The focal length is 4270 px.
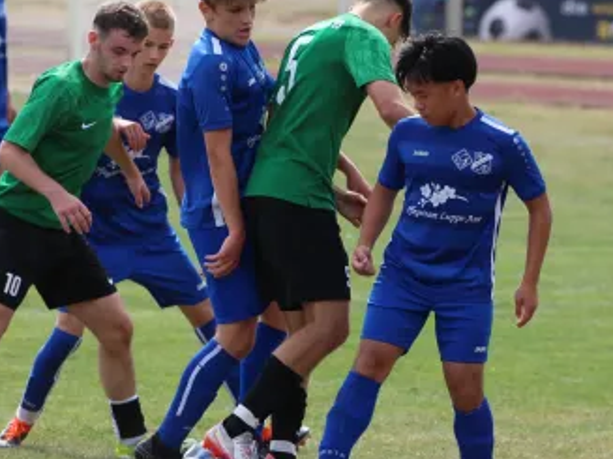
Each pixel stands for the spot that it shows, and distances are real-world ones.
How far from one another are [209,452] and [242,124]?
1291 millimetres

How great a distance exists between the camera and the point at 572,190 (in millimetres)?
41497

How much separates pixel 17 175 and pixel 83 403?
3530 millimetres

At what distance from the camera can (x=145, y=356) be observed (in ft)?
74.1

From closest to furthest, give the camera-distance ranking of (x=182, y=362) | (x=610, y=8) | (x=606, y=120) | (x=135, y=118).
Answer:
(x=135, y=118), (x=182, y=362), (x=606, y=120), (x=610, y=8)

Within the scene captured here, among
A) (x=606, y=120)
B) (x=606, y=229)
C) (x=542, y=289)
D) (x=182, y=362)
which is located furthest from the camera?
(x=606, y=120)

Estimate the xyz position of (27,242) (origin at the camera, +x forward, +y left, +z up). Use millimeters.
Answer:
(16804, 1098, -52)

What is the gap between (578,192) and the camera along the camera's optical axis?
41.2 meters

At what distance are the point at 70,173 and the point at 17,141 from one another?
1.54 feet

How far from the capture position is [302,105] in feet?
51.4

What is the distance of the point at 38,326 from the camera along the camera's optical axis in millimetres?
24277

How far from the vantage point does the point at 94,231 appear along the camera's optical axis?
18.4 metres

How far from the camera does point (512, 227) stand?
35.2 metres

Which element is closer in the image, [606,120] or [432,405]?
[432,405]

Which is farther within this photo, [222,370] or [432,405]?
[432,405]

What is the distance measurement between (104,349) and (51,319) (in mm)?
7652

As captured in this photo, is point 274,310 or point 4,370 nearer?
point 274,310

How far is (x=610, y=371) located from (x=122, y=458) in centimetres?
538

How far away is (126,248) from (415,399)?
250cm

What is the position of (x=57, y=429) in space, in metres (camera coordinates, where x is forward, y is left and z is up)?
(18.37, 1.07, -0.86)

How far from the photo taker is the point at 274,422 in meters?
16.0

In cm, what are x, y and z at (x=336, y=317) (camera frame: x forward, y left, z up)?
(1568, -11, -32)

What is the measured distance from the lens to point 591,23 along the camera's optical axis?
7789 centimetres
